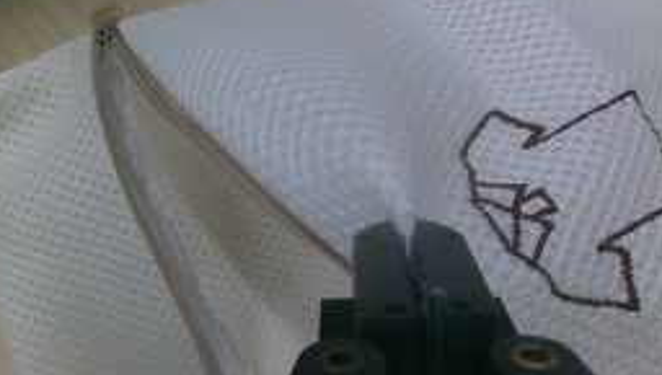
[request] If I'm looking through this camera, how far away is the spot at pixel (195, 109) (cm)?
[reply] 17
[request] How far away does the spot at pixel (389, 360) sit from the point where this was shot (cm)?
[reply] 8
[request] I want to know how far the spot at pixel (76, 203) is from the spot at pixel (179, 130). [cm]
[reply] 4
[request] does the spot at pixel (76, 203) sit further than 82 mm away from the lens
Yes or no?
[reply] Yes.
